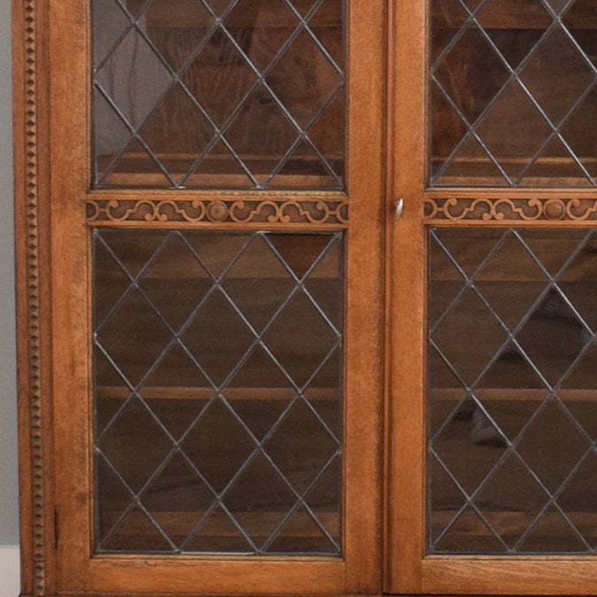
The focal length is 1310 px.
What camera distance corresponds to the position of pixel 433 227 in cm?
211

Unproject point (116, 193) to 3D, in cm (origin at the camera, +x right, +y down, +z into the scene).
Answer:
(-29, -17, 213)

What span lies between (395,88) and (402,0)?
0.14 metres

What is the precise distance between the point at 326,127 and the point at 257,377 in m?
0.43

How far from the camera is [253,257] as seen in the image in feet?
7.05

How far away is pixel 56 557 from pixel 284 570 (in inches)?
14.8

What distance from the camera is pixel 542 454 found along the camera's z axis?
2.17 m

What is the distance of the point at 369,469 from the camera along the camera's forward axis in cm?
219

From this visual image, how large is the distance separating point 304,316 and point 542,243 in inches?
15.9

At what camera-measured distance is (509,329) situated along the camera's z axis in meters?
2.14

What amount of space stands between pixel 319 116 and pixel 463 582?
80 cm

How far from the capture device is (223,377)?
2.19 m

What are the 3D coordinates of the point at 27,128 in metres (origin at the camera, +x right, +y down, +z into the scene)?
(-0.43, -0.27, 2.12)

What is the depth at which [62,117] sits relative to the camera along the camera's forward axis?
2.11 meters

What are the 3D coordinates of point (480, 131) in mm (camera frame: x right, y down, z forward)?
(291, -268, 2084)

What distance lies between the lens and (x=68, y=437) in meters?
2.21

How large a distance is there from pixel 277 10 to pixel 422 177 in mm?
354

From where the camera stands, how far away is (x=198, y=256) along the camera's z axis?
2158 millimetres
